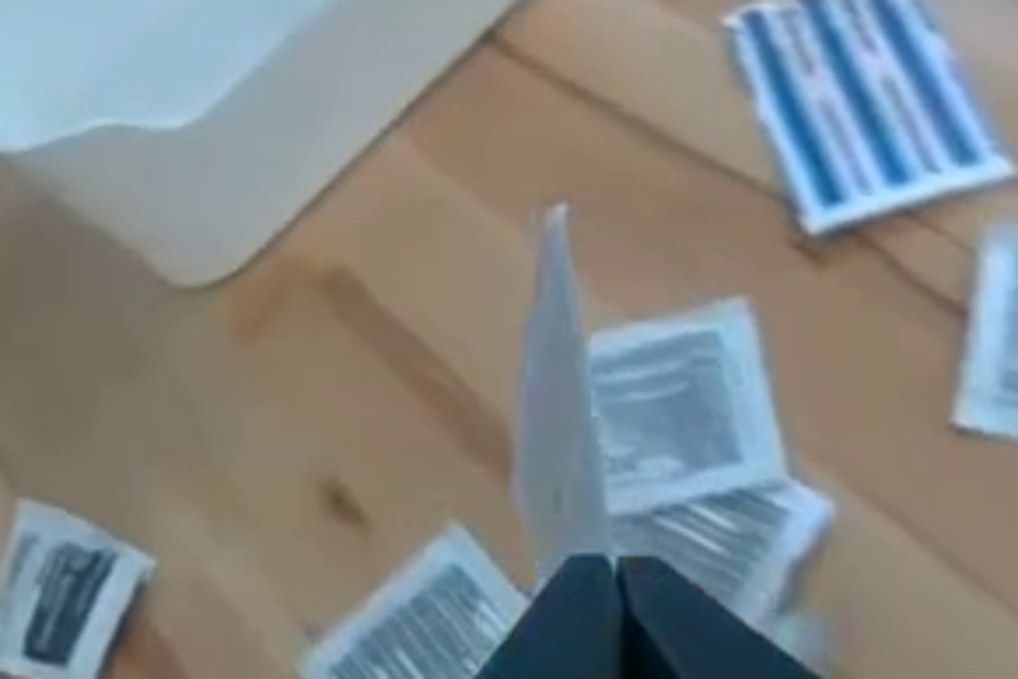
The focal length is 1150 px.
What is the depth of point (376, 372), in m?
0.33
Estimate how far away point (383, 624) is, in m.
0.29
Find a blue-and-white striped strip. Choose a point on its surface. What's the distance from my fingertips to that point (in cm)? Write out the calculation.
Where the fingertips would meet: pixel (640, 622), depth: about 10.9 cm
Blue-and-white striped strip: pixel (879, 134), depth: about 31.2 cm
Forward = object depth - fingertip depth = 31.2 - 10.9 = 20.3 cm
Right of the fingertips: about 8.5 cm
Down from the fingertips: about -9.9 cm
Total distance = sqrt(forward^2 + right^2 + down^2) = sqrt(20.3^2 + 8.5^2 + (-9.9)^2) = 24.1 cm
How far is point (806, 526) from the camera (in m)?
0.27
